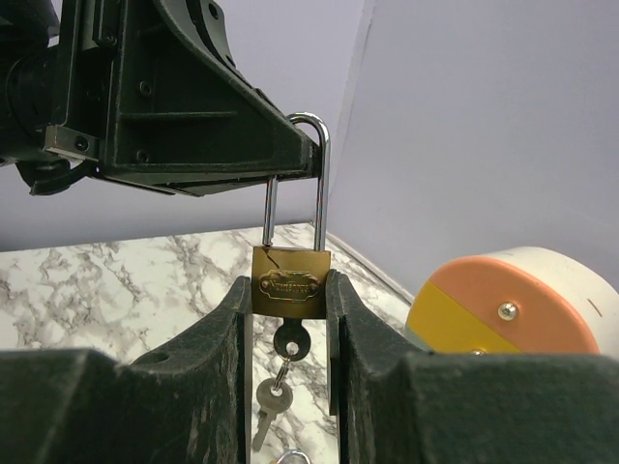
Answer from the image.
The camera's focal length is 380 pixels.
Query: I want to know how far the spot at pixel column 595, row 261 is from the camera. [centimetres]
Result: Roughly 56.4 cm.
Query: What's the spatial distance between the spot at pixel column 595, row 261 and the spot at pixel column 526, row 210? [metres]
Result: Close to 0.124 m.
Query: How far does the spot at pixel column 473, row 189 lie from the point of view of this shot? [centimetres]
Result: That's 70.2 cm.
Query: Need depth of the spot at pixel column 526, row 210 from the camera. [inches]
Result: That's 24.9 in.
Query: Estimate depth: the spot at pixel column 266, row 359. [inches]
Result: It's 21.9 in away.
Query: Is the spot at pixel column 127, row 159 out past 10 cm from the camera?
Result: yep
